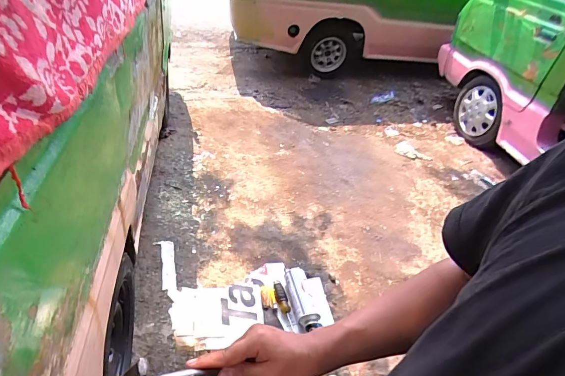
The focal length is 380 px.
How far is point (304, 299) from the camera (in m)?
1.073
